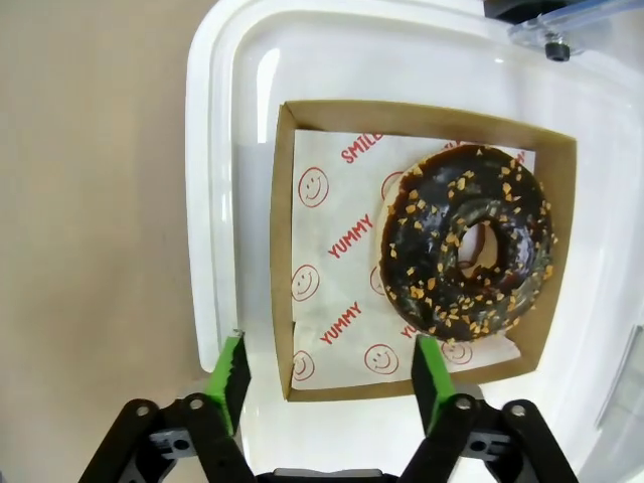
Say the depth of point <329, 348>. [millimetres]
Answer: 181mm
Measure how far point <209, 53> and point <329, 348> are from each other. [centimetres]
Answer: 14.8cm
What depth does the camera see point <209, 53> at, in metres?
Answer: 0.125m
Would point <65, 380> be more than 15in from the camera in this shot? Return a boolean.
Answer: False
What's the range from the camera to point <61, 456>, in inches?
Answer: 7.8in
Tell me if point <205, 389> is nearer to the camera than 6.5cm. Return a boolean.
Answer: False
